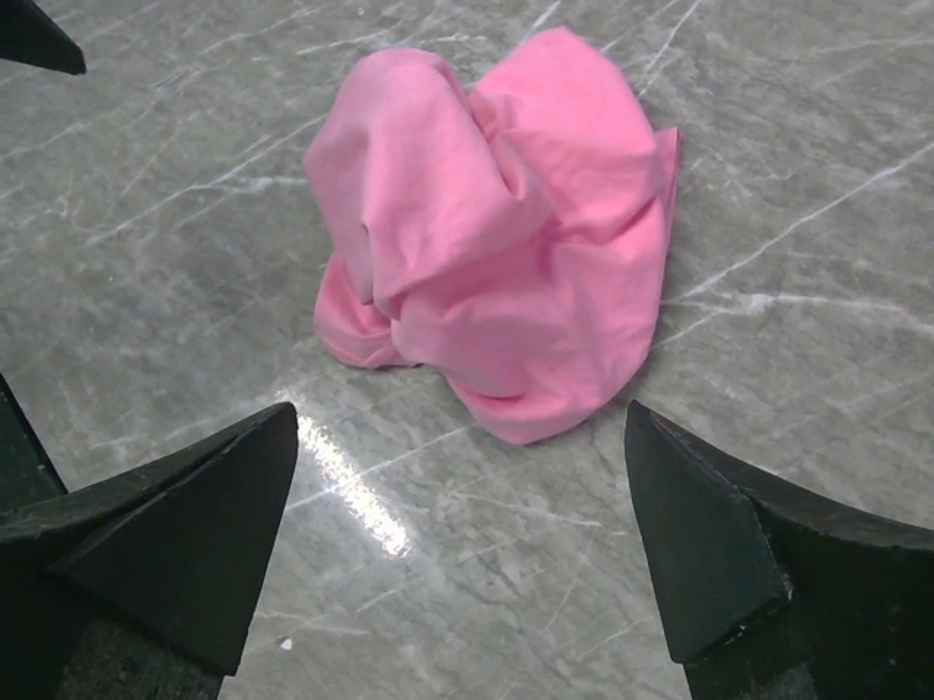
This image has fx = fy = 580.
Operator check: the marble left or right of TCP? left
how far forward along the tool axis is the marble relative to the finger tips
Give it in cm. 4 cm
